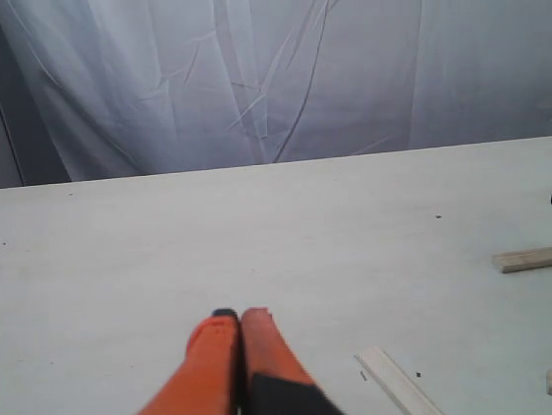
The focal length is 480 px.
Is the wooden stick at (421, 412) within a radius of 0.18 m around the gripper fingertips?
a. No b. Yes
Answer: a
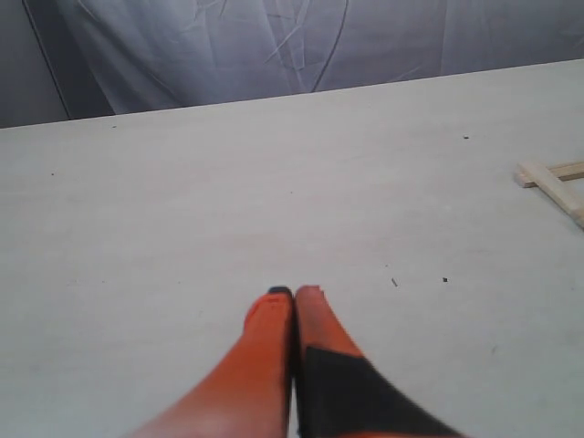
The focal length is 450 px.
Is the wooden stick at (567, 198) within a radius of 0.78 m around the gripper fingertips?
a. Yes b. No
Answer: a
